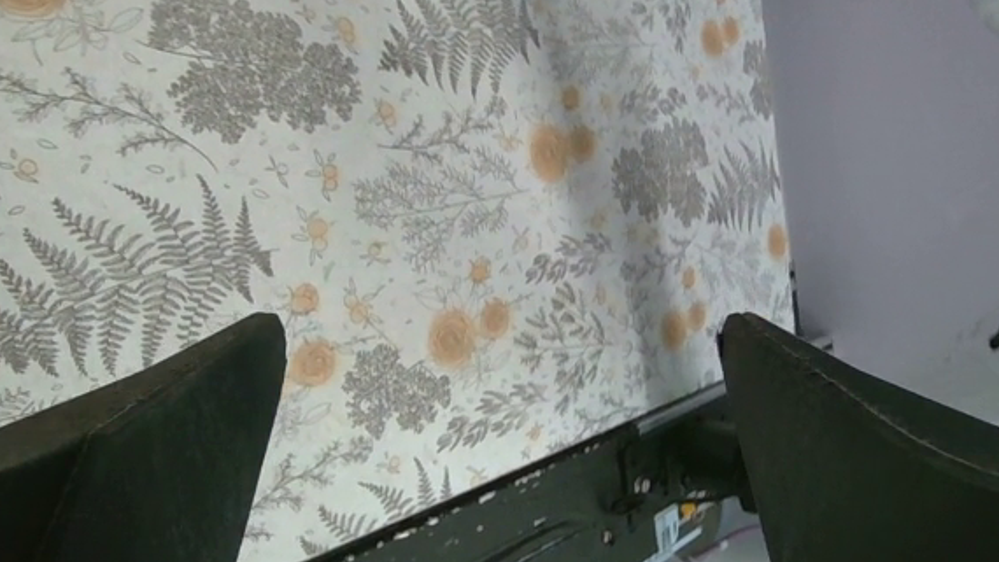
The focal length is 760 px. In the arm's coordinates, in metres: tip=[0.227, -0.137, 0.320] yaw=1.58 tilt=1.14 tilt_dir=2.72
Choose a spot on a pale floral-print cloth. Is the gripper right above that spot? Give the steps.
Pale floral-print cloth: pixel (165, 107)
Where the gripper would land: (91, 305)
Gap right in the image ≈ 0.030 m
Gap up in the image ≈ 0.106 m
Image right, in the arm's axes = (cos(yaw), sin(yaw)) = (cos(1.58), sin(1.58)) = (-0.009, 1.000)
Image up, in the arm's axes = (-sin(yaw), cos(yaw)) = (-1.000, -0.009)
Move = gap right × image right + gap up × image up = 0.030 × (-0.009, 1.000) + 0.106 × (-1.000, -0.009) = (-0.106, 0.029) m
Target = tip + move = (0.227, -0.137) + (-0.106, 0.029) = (0.121, -0.108) m
Length of the move = √((-0.106)² + 0.029²) = 0.110 m
Lined up (within 0.02 m)? 0.110 ≥ 0.02, so no
